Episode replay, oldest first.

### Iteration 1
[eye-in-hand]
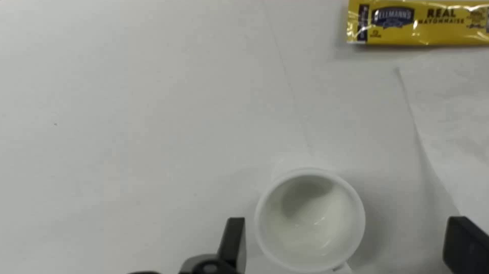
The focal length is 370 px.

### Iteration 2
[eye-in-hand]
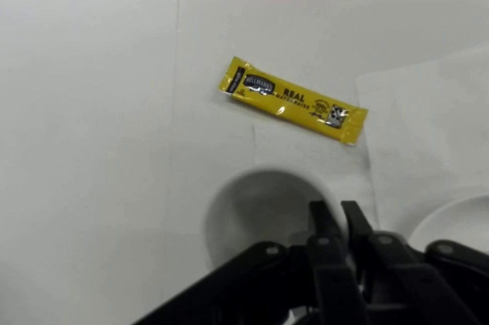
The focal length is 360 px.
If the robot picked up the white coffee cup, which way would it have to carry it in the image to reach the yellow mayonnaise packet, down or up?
up

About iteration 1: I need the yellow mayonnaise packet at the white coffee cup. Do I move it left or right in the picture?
left

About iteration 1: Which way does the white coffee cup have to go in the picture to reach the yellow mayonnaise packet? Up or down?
up

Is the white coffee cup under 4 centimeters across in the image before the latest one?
nope

